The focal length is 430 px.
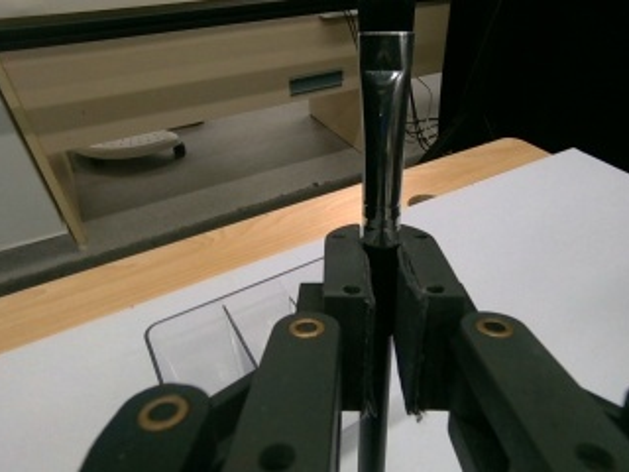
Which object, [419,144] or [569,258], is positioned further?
[419,144]

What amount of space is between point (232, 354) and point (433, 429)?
14.4 centimetres

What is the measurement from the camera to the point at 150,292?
41.6 centimetres

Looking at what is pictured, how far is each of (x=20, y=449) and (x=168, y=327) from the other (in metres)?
0.151

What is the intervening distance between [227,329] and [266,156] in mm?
1694

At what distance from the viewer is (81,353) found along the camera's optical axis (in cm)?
33.9

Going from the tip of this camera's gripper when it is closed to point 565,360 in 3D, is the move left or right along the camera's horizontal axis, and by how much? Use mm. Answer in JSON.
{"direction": "right", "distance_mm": 177}

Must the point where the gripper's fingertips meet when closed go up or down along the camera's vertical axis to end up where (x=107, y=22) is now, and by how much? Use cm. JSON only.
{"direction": "up", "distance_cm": 42.0}

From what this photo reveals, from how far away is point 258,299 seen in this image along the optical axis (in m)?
0.258

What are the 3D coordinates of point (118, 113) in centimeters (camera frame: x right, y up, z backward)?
(-57.7, 36.3, -128.1)

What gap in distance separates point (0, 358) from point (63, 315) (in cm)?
6.4

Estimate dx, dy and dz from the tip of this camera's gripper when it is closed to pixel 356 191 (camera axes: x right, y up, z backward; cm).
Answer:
(4.0, 6.4, -43.4)

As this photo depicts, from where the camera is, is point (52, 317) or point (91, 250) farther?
point (91, 250)

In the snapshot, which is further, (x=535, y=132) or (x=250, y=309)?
(x=535, y=132)

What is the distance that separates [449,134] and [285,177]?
2.140ft

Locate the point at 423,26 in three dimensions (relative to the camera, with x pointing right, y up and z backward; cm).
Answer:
(41.8, 80.2, -161.0)

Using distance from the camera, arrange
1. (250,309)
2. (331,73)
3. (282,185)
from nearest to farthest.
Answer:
(250,309) → (331,73) → (282,185)

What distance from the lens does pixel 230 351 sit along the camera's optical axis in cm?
24.8

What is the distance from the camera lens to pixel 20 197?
1247 mm

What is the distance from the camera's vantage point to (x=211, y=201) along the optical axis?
1622 millimetres

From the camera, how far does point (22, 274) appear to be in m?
1.318

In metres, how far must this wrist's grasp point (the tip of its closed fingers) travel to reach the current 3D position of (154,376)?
0.264

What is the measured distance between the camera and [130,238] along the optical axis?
1460 mm

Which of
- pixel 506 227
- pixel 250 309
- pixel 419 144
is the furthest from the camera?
pixel 419 144

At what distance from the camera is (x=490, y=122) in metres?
1.507

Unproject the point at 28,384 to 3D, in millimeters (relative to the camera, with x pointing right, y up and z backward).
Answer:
(-208, -108, -318)

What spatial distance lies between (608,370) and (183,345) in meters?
0.305
